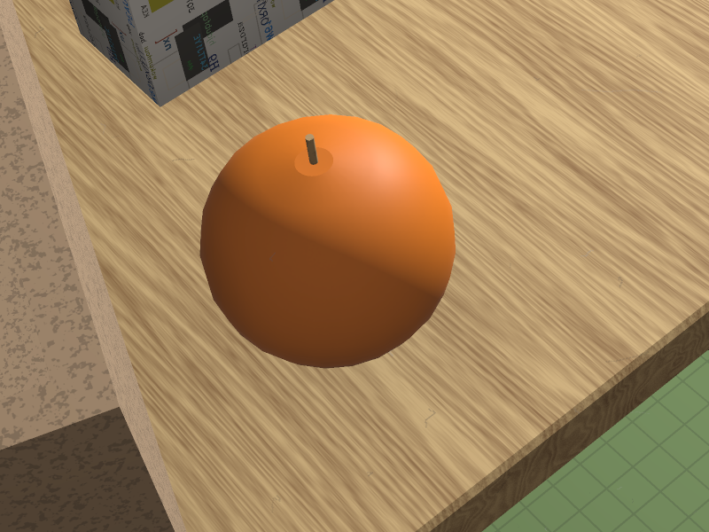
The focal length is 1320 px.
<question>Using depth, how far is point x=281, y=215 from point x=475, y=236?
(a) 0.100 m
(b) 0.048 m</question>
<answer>a</answer>
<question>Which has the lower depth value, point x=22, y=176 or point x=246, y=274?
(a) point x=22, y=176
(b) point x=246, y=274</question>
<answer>a</answer>
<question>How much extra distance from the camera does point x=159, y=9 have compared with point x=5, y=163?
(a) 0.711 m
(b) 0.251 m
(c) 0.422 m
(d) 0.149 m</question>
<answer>d</answer>
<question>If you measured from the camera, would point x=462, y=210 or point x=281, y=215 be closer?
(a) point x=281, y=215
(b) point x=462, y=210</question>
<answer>a</answer>
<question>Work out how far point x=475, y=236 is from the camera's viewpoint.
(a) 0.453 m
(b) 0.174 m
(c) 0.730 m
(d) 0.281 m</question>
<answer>a</answer>
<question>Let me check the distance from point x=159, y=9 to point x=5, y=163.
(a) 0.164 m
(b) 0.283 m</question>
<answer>a</answer>
